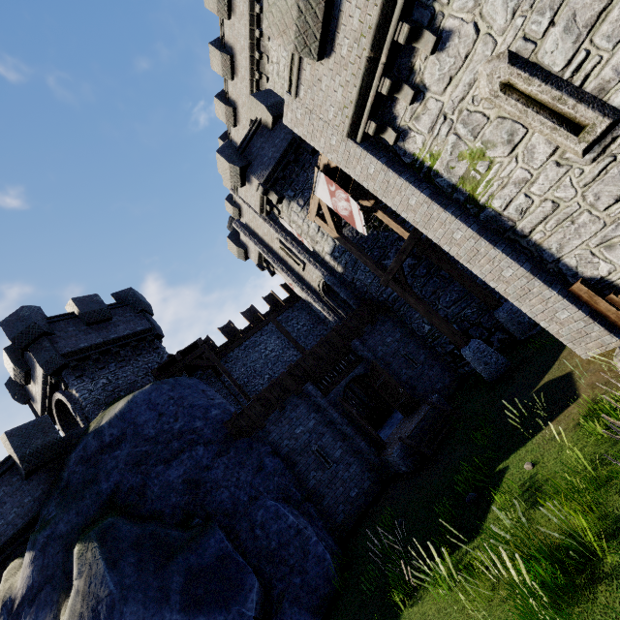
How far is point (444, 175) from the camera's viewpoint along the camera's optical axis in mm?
7871

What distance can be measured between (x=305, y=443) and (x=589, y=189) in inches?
441

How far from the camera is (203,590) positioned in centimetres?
761

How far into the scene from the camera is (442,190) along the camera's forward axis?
320 inches

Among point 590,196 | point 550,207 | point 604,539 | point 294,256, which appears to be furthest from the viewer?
point 294,256

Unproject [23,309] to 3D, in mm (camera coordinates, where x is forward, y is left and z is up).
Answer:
(15125, 13967, 24)

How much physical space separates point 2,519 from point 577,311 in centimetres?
1950

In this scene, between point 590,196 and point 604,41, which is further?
point 590,196

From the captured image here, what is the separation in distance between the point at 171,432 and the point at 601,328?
43.3 feet

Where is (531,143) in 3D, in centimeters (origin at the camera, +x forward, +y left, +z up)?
(625, -446, 335)

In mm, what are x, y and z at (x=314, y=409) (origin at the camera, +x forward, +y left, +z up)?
(12805, -180, -4102)

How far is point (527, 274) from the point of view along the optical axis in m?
7.27

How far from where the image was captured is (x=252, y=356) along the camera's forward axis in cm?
2073

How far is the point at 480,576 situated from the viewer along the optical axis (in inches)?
191

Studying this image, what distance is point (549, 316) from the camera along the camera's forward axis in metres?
7.45

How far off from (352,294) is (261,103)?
430 inches

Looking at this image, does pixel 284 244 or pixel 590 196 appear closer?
pixel 590 196

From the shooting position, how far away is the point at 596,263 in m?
6.60

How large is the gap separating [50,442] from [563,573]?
52.3 ft

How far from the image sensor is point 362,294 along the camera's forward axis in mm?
16734

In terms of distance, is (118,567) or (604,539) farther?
(118,567)

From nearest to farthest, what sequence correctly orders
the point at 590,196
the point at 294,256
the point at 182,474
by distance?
1. the point at 590,196
2. the point at 182,474
3. the point at 294,256

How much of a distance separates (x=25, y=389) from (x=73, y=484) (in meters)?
10.4
